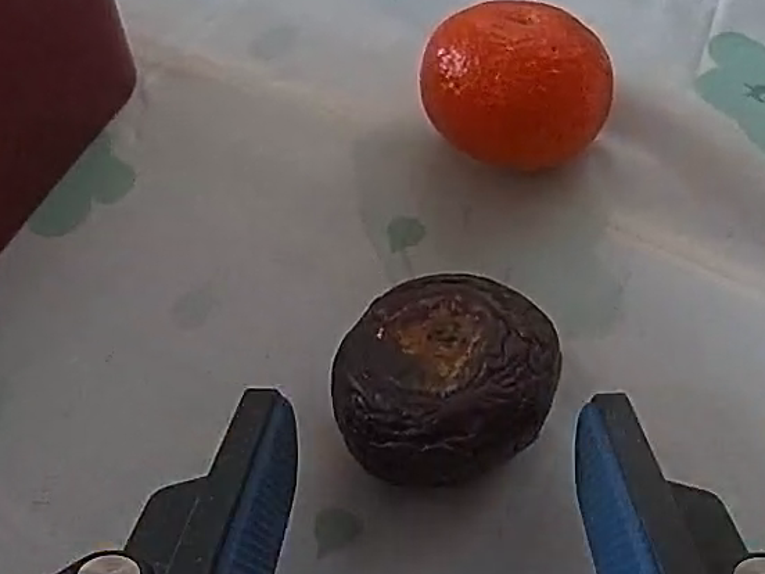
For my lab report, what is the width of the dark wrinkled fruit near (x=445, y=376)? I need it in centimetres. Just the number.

3.4

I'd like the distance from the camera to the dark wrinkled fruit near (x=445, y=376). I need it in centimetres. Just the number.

12.2

